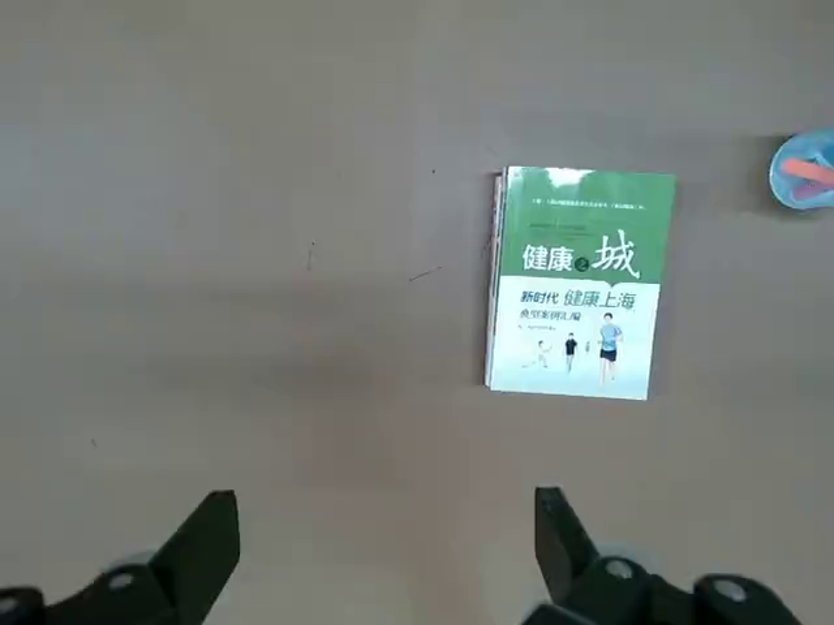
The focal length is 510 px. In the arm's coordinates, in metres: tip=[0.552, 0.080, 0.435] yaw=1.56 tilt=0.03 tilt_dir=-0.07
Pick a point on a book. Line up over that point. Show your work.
Book: pixel (577, 233)
Spot straight below the gripper: (413, 306)
Offset right in the image ≈ 0.173 m
Offset up in the image ≈ 0.082 m
Image right, in the arm's axes = (cos(yaw), sin(yaw)) = (cos(1.56), sin(1.56)) = (0.011, 1.000)
Image up, in the arm's axes = (-sin(yaw), cos(yaw)) = (-1.000, 0.011)
Move = offset right × image right + offset up × image up = 0.173 × (0.011, 1.000) + 0.082 × (-1.000, 0.011) = (-0.080, 0.174) m
Target = tip + move = (0.552, 0.080) + (-0.080, 0.174) = (0.472, 0.254) m
Length of the move = √((-0.080)² + 0.174²) = 0.192 m
Lined up to begin with (within 0.02 m)? 0.192 ≥ 0.02, so no
